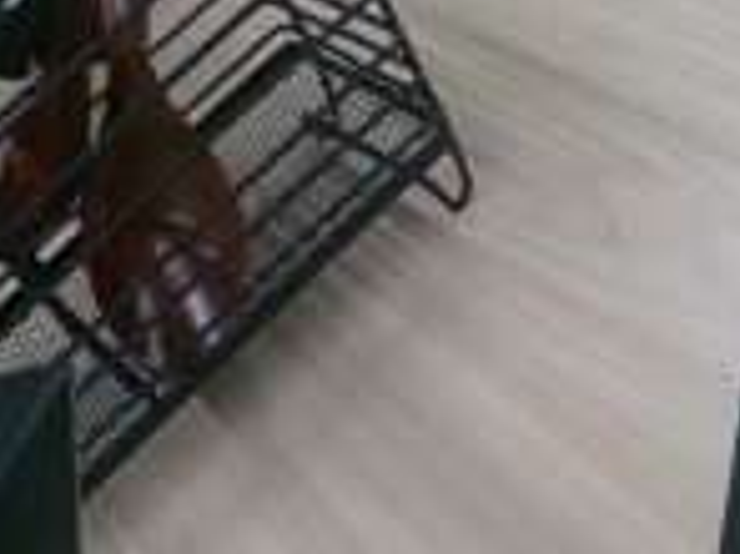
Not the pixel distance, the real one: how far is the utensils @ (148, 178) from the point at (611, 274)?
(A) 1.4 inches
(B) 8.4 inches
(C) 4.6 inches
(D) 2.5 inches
C

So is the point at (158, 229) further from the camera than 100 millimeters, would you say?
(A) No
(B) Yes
B

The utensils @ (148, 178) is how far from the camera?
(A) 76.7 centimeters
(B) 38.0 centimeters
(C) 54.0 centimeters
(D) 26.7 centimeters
D

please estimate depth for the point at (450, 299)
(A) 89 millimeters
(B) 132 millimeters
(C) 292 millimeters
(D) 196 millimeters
C

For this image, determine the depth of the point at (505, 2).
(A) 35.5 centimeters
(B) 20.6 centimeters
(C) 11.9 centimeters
A

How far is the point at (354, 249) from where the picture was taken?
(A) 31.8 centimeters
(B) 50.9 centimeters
A

